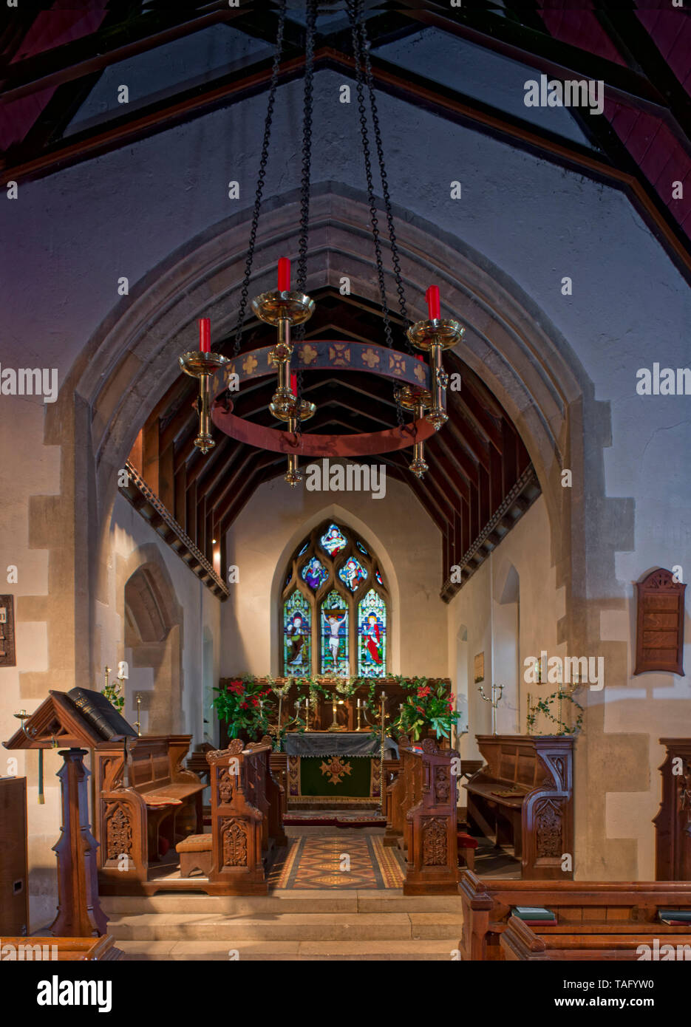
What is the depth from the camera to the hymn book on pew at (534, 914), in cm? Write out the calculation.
Opposite edges: (511, 915), (556, 916)
True size parallel to the image plane ≈ 15.4 cm
Size in pixels = √((556 − 511)² + (916 − 915)²) = 45 px
Focal length ≈ 960 px
Distance from the camera = focal length × true size / size in pixels = 960 × 15.4 / 45 = 328.5 cm
